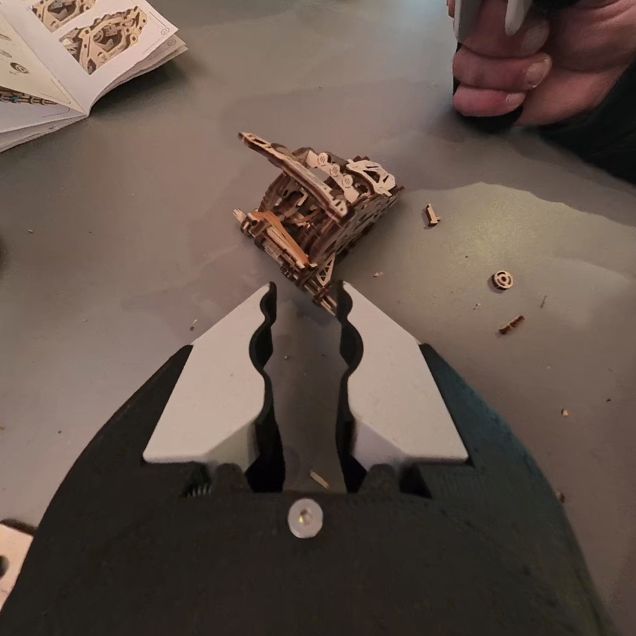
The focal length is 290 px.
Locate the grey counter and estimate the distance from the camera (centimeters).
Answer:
(111,231), 17.2 centimeters

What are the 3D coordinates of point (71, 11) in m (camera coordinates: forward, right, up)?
(0.205, -0.182, 0.225)

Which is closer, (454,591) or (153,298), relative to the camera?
(454,591)

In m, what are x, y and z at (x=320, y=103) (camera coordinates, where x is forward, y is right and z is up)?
(0.231, 0.001, 0.171)

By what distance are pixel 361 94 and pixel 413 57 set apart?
0.075 m

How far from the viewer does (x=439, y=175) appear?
0.738 ft

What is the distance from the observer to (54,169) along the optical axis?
0.180 meters

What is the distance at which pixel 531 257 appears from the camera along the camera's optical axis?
0.695 ft

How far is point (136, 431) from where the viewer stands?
6.6cm

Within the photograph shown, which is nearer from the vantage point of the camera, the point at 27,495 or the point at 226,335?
the point at 226,335

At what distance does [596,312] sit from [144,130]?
335 millimetres

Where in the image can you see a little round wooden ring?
(502, 280)

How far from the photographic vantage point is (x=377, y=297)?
0.607 ft

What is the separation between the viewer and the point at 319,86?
23.7cm

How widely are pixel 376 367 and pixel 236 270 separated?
0.122 meters

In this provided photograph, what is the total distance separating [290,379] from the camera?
0.529 feet

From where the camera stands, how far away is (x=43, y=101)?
0.188 m

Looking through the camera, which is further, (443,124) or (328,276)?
(443,124)

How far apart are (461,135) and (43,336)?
321 millimetres
